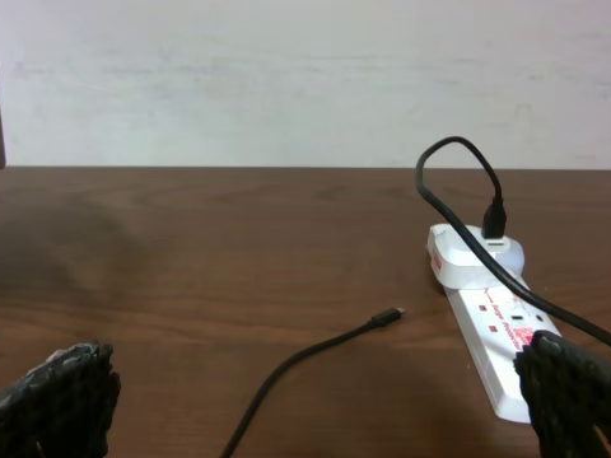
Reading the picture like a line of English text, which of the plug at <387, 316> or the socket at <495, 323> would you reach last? the socket
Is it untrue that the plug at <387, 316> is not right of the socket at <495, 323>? no
